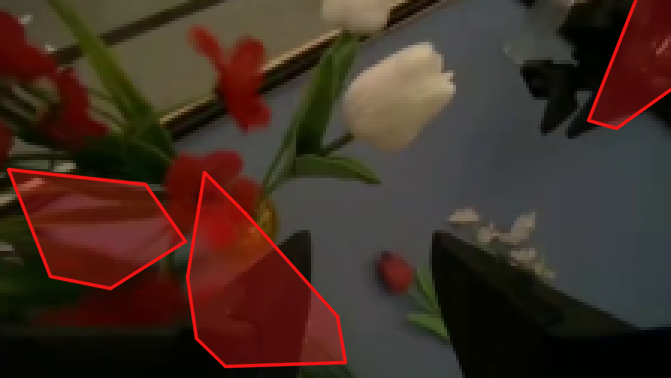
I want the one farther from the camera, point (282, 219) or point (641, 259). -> point (641, 259)
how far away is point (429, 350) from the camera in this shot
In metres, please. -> 0.410
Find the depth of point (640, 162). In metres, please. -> 0.593
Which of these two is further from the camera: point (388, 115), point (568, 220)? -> point (568, 220)
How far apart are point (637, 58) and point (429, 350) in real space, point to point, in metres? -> 0.378
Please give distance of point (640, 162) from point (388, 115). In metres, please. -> 0.647
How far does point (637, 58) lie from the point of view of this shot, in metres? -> 0.382
